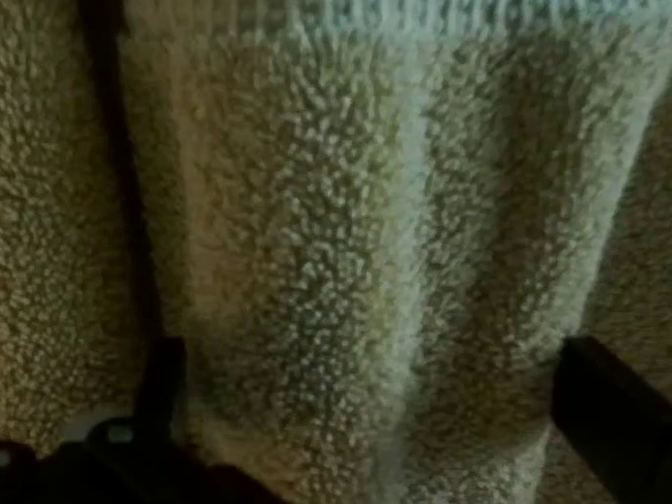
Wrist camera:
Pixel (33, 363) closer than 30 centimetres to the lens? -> Yes
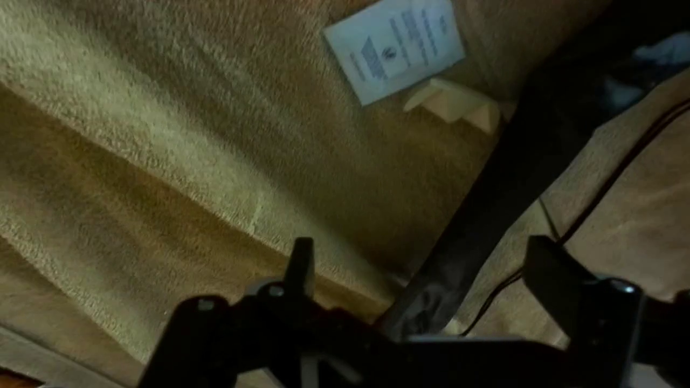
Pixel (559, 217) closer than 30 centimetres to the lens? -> No
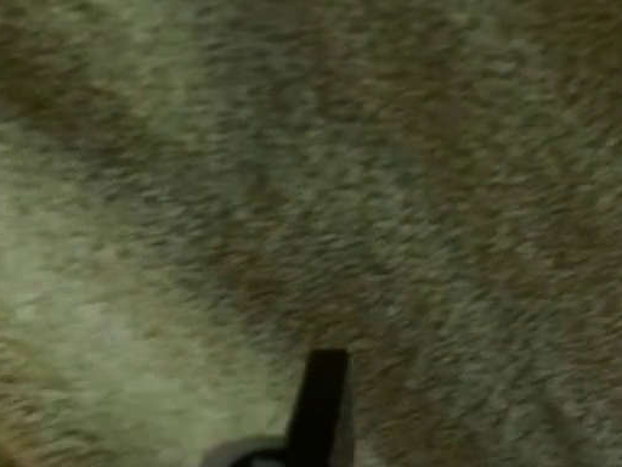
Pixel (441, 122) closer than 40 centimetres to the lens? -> Yes
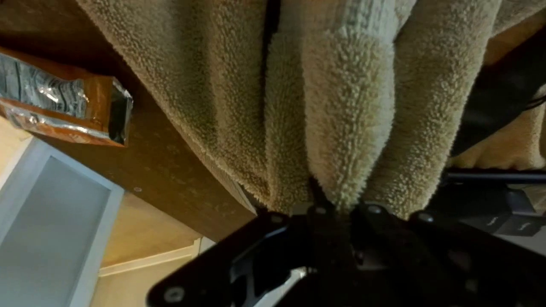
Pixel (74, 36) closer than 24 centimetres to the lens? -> No
